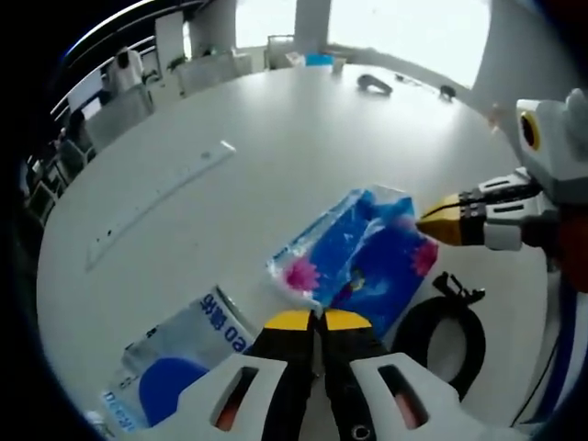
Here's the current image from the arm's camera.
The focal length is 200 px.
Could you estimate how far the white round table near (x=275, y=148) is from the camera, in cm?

Around 26.9 centimetres.

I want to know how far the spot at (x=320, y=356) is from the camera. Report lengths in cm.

It's about 12.1 centimetres away.

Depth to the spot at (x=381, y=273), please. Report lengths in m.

Roughly 0.143 metres.

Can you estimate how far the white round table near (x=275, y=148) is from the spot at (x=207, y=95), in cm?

Looks like 51.2 centimetres.

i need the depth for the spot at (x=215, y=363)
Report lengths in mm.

The spot at (x=215, y=363) sits about 101 millimetres away.

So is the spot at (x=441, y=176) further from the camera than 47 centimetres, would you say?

No

